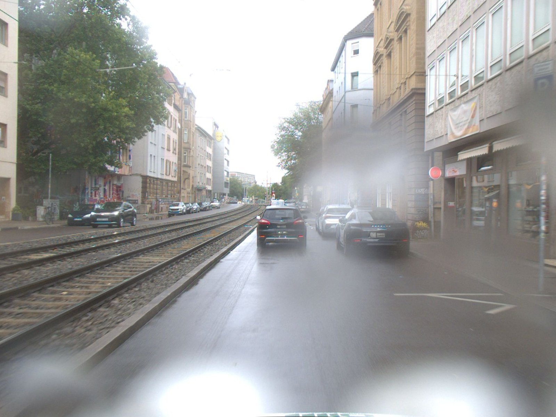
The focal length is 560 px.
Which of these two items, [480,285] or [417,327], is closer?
[417,327]

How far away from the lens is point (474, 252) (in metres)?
16.1

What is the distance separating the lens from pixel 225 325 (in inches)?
285

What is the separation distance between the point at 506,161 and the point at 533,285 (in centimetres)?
718

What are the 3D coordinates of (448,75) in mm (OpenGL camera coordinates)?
(6154, 4600, -20066)

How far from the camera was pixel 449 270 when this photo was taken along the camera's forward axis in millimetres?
12892

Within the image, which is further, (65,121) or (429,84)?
(65,121)

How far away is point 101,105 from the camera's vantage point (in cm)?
4212

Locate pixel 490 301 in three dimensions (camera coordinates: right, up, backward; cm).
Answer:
(339, -141, -882)

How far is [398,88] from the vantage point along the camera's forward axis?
96.5 ft

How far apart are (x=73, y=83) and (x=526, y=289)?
3957cm

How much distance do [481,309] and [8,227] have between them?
1163 inches

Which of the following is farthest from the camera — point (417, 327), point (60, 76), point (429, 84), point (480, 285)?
point (60, 76)

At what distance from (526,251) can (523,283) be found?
4974 millimetres

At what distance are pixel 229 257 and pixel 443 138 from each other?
9411 mm

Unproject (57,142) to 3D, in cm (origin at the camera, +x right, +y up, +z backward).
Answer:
(-1796, 515, -4639)

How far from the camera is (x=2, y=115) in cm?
3776

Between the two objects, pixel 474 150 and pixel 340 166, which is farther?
pixel 340 166

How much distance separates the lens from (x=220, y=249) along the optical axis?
17871mm

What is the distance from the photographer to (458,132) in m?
18.6

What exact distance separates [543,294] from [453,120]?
10978mm

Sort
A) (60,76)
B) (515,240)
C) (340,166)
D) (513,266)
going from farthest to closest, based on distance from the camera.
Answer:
(340,166)
(60,76)
(515,240)
(513,266)

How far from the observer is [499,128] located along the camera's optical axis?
15.8 m
